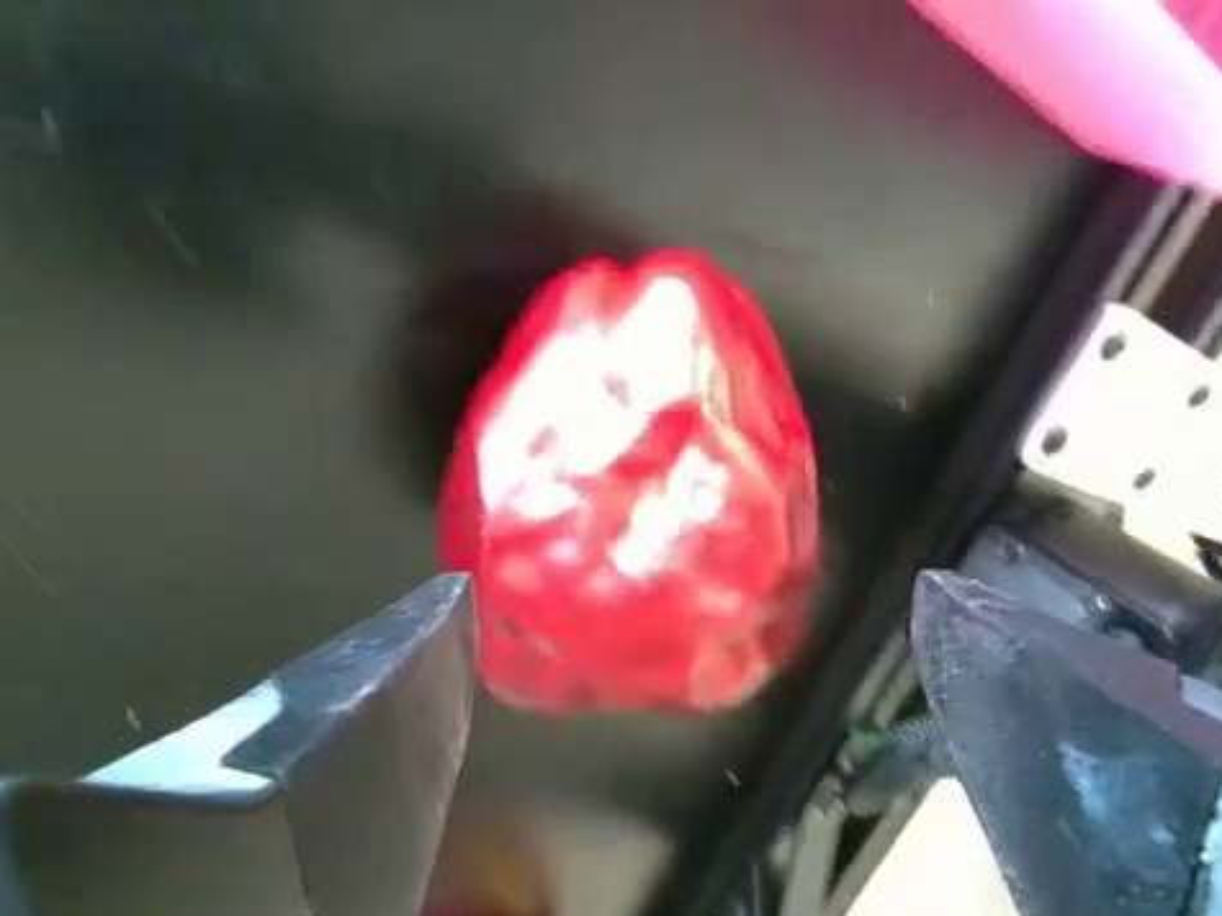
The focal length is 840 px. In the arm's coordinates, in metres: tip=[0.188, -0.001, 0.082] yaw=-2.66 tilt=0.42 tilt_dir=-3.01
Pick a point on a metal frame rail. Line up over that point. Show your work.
Metal frame rail: at (1166, 253)
Going straight down, the gripper lands at: (627, 498)
Error right in the picture ≈ 0.184 m
Error up in the picture ≈ 0.009 m
Picture right, in the arm's axes = (cos(yaw), sin(yaw)) = (cos(-2.66), sin(-2.66)) = (-0.886, -0.463)
Picture up, in the arm's axes = (-sin(yaw), cos(yaw)) = (0.463, -0.886)
Move = error right · picture right + error up · picture up = 0.184 · (-0.886, -0.463) + 0.009 · (0.463, -0.886) = (-0.159, -0.093) m
Target = tip + move = (0.188, -0.001) + (-0.159, -0.093) = (0.029, -0.094) m
Distance to move = √((-0.159)² + (-0.093)²) = 0.184 m
Lined up before moving (within 0.02 m)? 0.184 ≥ 0.02, so no
